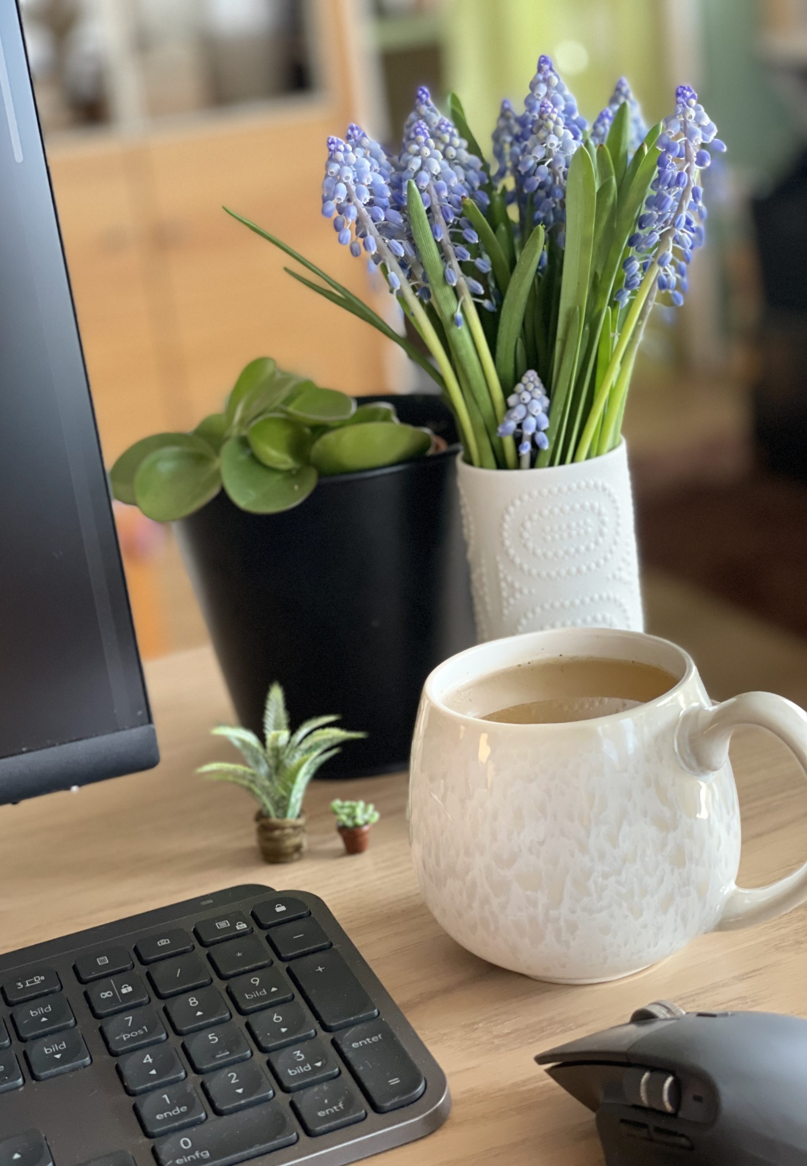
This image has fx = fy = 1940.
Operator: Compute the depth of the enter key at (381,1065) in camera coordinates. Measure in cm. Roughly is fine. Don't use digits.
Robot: fifty-eight centimetres
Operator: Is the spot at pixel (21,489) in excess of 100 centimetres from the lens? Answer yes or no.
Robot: no
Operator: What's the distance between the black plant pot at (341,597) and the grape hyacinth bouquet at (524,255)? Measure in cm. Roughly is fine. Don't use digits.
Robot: sixteen centimetres
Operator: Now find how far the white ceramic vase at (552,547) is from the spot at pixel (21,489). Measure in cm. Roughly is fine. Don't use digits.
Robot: twenty centimetres
